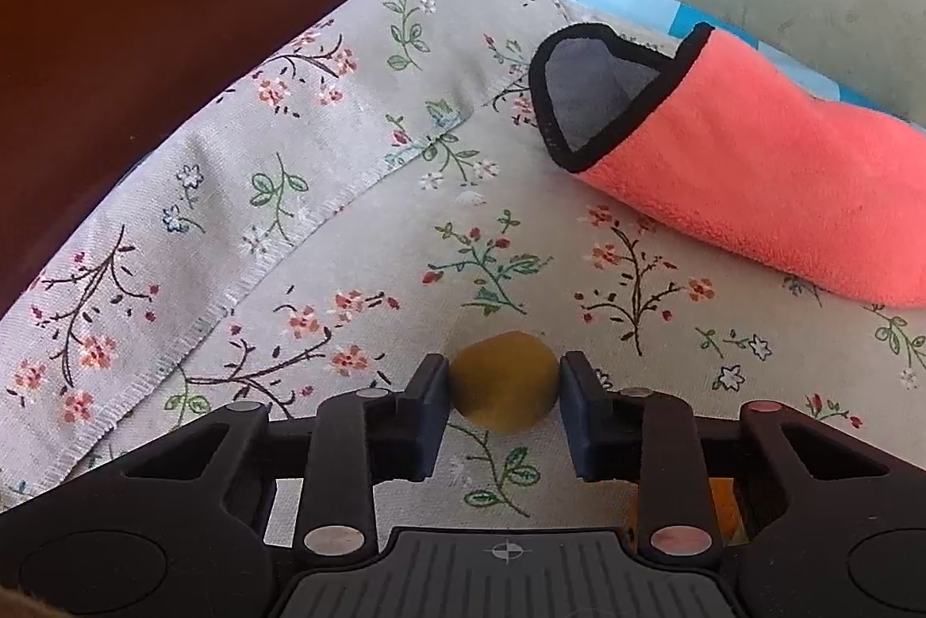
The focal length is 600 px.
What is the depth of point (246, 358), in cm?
16.7
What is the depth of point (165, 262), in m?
0.159
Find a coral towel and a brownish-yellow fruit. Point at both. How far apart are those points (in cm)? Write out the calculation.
Coral towel: pixel (841, 197), depth ~ 20.9 cm
Brownish-yellow fruit: pixel (501, 380), depth ~ 13.9 cm
Difference across the image ~ 14.1 cm
Depth difference = 20.9 - 13.9 = 7.0 cm
Straight-line distance = sqrt(difference across the image**2 + depth difference**2) = sqrt(14.1**2 + 7.0**2) = 15.7 cm
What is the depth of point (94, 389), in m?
0.138
